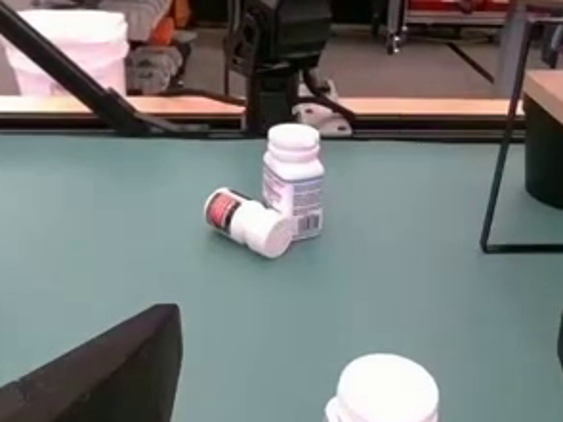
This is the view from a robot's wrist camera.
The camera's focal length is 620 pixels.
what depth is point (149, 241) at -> 48.4 cm
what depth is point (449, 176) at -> 59.3 cm
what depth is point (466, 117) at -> 71.1 cm
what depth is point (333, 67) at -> 343.6 cm
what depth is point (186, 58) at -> 329.9 cm
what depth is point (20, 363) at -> 36.5 cm
